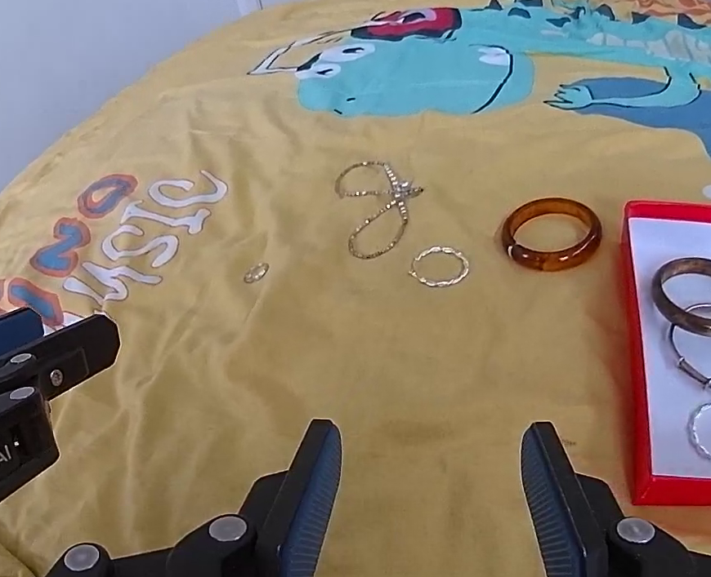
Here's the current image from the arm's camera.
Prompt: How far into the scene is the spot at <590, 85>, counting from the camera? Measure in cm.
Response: I'd estimate 51.2 centimeters.

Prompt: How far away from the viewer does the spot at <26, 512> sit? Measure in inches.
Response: It's roughly 10.5 inches from the lens.

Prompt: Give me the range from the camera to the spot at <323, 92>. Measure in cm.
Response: Close to 63.1 centimeters.

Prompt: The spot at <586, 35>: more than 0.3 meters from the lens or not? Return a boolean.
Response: True

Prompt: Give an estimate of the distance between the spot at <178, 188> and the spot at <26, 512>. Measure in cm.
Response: Looks like 36.6 centimeters.

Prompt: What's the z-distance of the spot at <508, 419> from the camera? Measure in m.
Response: It's roughly 0.259 meters from the lens.

